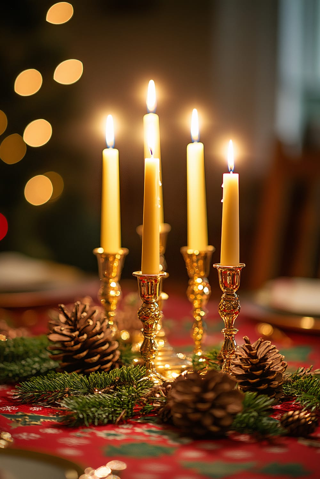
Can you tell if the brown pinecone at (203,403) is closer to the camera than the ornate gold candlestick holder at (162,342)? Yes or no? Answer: Yes
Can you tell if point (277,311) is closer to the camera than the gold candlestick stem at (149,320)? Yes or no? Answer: No
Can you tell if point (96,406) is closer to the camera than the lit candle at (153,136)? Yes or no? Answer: Yes
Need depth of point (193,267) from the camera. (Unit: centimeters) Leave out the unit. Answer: 78.6
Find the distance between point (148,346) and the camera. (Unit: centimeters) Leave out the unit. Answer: 67.8
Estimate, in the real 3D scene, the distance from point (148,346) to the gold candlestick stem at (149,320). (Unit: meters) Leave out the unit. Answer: 0.024
